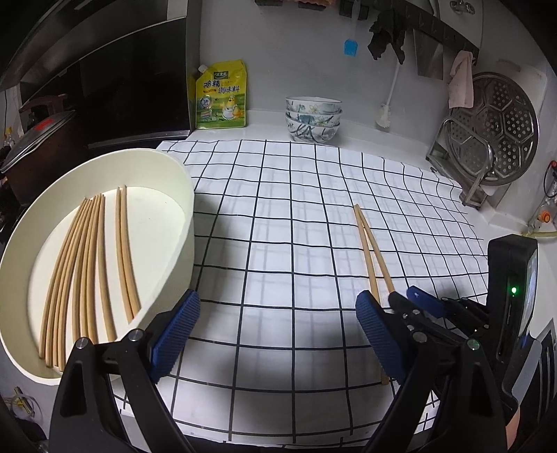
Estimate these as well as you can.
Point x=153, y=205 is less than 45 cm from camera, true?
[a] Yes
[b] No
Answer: [a]
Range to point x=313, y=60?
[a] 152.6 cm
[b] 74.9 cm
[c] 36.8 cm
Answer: [c]
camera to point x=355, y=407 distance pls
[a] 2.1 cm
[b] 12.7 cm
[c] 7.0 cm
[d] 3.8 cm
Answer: [b]
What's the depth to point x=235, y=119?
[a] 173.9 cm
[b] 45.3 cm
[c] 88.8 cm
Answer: [b]
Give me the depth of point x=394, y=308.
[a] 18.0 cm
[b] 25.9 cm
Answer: [a]
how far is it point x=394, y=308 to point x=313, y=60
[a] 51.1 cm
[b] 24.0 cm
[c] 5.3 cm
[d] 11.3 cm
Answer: [a]
